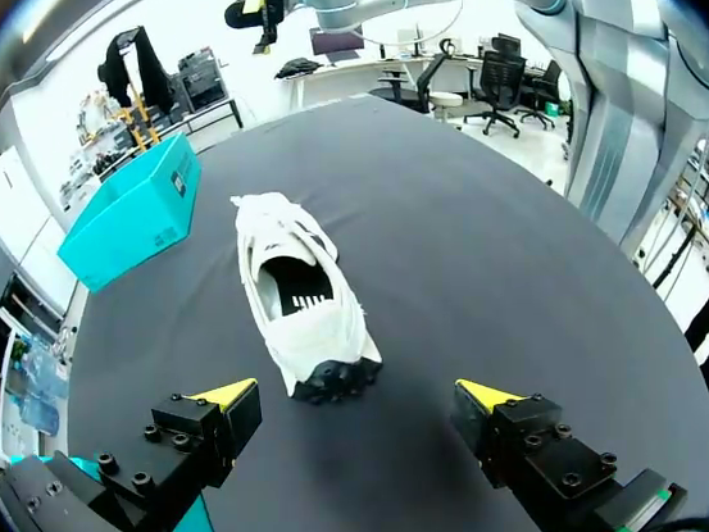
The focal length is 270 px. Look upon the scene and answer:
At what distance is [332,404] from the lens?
220mm

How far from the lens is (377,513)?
149 millimetres

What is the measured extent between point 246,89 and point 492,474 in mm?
3168

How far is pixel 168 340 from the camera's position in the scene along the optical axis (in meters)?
0.288

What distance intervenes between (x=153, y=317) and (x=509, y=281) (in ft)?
1.604

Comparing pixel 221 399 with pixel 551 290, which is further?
pixel 551 290

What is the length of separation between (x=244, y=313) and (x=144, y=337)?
178 millimetres

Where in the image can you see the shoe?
(294,295)

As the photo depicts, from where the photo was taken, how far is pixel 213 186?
1.840 feet

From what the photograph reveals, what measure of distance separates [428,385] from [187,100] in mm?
2871

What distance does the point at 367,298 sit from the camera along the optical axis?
0.967 feet

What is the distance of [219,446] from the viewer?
0.195ft

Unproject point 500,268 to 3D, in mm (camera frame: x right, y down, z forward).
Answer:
(178, 1, 297)

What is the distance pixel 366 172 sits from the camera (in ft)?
1.574

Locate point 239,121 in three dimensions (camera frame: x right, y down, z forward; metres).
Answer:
(-1.224, -1.560, 2.408)

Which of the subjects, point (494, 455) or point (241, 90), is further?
point (241, 90)

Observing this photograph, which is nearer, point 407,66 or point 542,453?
point 542,453

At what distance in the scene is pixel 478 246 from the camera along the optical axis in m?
0.325
